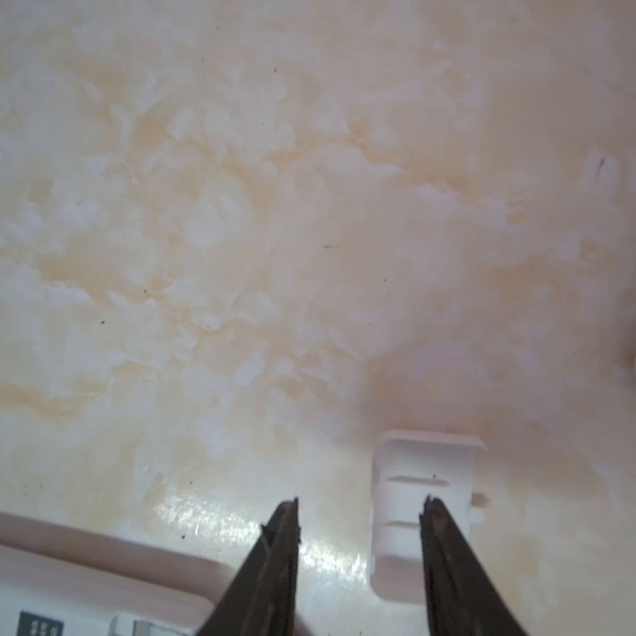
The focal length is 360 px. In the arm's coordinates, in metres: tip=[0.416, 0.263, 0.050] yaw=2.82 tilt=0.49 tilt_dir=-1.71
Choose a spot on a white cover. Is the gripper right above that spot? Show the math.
White cover: at (423, 478)
Going straight down, the gripper lands at: (362, 463)
Error right in the picture: about 0.022 m
Error up in the picture: about -0.004 m
Picture right, in the arm's axes = (cos(yaw), sin(yaw)) = (cos(2.82), sin(2.82)) = (-0.949, 0.316)
Picture up, in the arm's axes = (-sin(yaw), cos(yaw)) = (-0.316, -0.949)
Move = error right * picture right + error up * picture up = 0.022 * (-0.949, 0.316) + (-0.004) * (-0.316, -0.949) = (-0.020, 0.011) m
Goal = tip + move = (0.416, 0.263) + (-0.020, 0.011) = (0.396, 0.274) m
Distance to move = sqrt((-0.020)^2 + 0.011^2) = 0.023 m
Lined up (within 0.02 m)? 0.023 >= 0.02, so no
